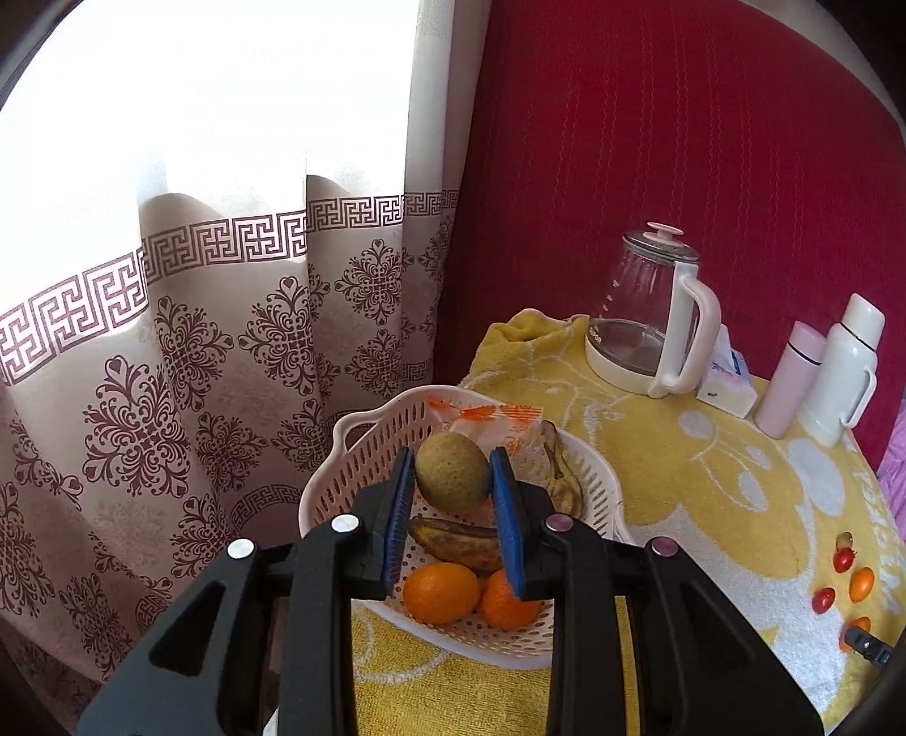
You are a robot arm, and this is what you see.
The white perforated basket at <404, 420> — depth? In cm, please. about 23.5 cm
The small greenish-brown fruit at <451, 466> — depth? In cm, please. about 10.7 cm
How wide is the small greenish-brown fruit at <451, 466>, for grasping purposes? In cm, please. about 2.4 cm
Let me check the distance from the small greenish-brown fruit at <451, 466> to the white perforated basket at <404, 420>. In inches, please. about 5.2 in
